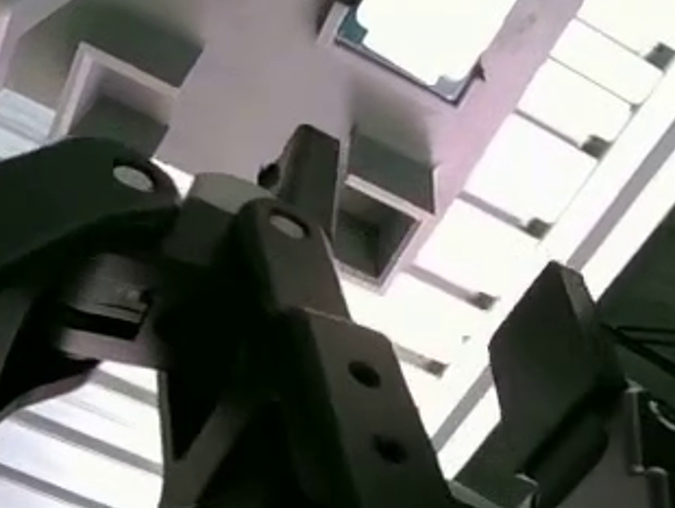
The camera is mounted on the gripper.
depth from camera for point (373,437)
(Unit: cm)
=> Depth: 8.2 centimetres.
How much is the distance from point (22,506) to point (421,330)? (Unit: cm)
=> About 22.8 centimetres, straight-line.
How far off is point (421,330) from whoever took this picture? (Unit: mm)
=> The depth is 373 millimetres.
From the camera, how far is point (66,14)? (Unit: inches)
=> 12.1 inches, roughly.
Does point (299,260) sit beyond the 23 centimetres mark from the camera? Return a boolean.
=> False
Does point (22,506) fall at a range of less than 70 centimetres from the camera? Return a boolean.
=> True
